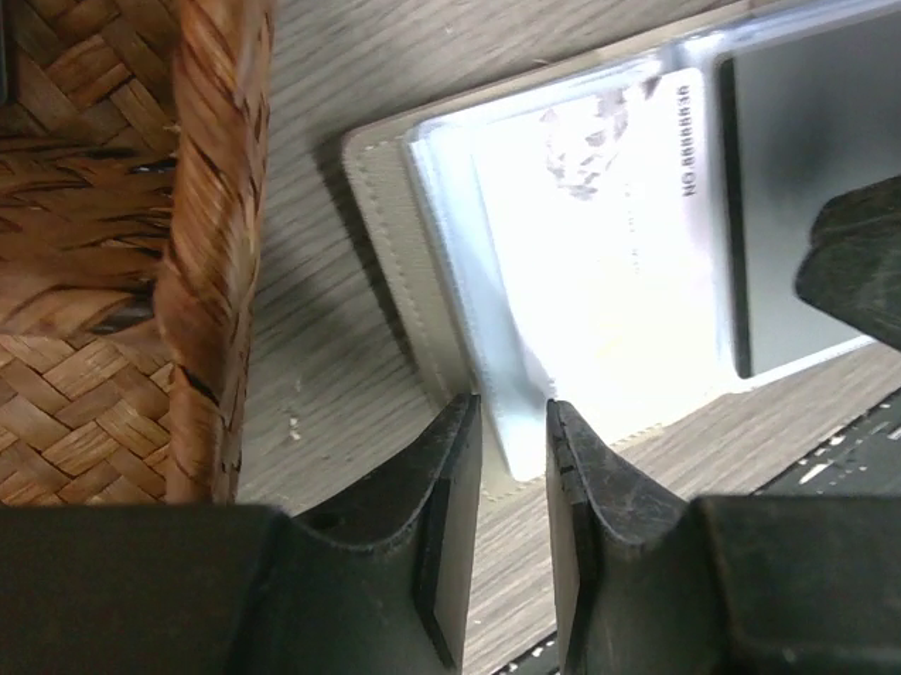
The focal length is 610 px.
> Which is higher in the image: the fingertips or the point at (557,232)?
the point at (557,232)
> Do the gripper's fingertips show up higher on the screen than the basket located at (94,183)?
no
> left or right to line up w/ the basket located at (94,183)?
left
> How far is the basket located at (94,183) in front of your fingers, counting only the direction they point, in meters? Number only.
0.007
